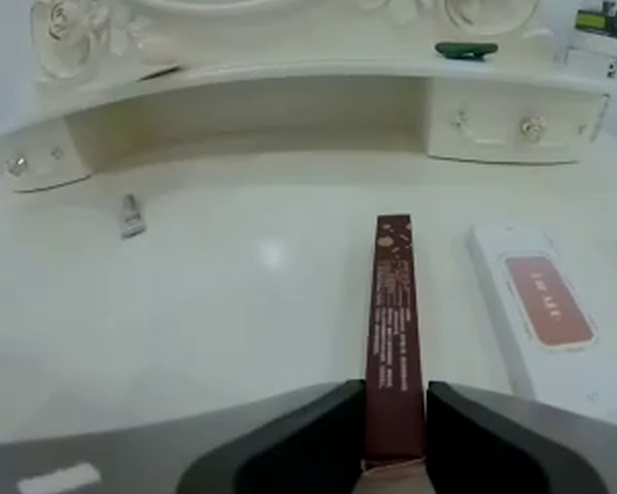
Question: In this picture, how far from the camera is the spot at column 310, row 275? Reply in plain English.
Answer: Somewhere near 6.7 inches.

Question: Need to know if the spot at column 201, row 109 is further from the camera than the spot at column 611, row 208. (yes/no)
Answer: Yes

Question: Does the spot at column 607, row 119 lie farther from the camera than the spot at column 236, row 335? (yes/no)
Answer: Yes

